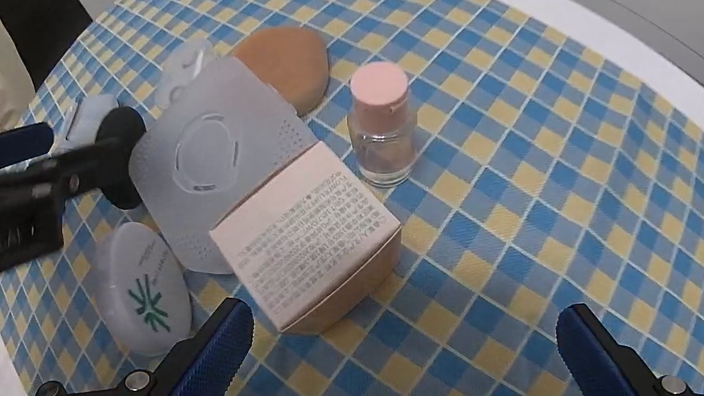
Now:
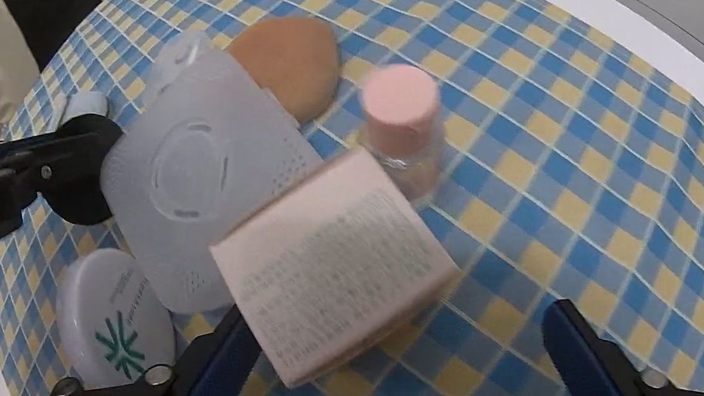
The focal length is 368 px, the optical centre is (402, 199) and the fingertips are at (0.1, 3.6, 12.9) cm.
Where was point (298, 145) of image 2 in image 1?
[299, 129]
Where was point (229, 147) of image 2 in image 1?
[239, 132]
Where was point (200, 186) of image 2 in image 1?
[215, 165]
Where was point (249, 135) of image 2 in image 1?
[258, 122]
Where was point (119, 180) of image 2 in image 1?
[145, 165]
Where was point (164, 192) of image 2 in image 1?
[184, 171]
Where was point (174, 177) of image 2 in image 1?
[193, 159]
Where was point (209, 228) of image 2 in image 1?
[223, 198]
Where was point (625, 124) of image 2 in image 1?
[576, 107]
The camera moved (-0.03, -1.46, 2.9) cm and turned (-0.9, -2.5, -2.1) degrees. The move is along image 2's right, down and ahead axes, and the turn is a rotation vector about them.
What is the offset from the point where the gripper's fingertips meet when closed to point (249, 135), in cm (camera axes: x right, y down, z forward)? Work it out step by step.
Match in image 1: (258, 122)
Lens distortion: small
Without the rotation = (258, 122) rotated by (0.9, 2.5, 2.1) degrees = (279, 112)
Disparity in x = 279 - 249 = 30 px
Pixels from centre = 279 - 402 = -123 px
Depth = (focal length × move right - pixels from centre × move ahead) / disparity = (368 × (-0.03) - (-123) × 2.9) / 30 = (-11.04 - (-356.7)) / 30 = 345.66 / 30 = 11.5 cm
Right of the camera ≈ -5.2 cm
Down from the camera ≈ -2.2 cm
From the fingertips = (right, down, depth) - fingertips = (-5.2, -2.2, 11.5) - (0.1, 3.6, 12.9) = (-5.3, -5.8, -1.4) cm
Would closing now pinch that exact spot? no
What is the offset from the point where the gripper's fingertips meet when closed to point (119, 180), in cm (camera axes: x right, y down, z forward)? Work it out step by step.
Match in image 1: (145, 165)
Lens distortion: too large to triangulate
Estimated depth ≈ 11.9 cm
Right of the camera ≈ -11.7 cm
Down from the camera ≈ -0.8 cm
From the fingertips = (right, down, depth) - fingertips = (-11.7, -0.8, 11.9) - (0.1, 3.6, 12.9) = (-11.8, -4.4, -1.0) cm
Would closing now pinch that exact spot? no
